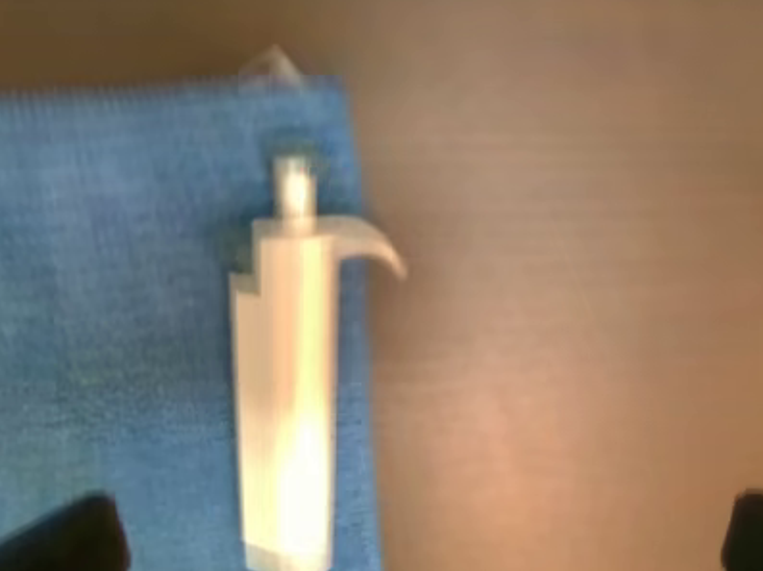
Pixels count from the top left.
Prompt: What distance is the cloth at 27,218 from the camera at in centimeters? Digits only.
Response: 19.5

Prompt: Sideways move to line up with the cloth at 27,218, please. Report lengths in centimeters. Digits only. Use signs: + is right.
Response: -12.8

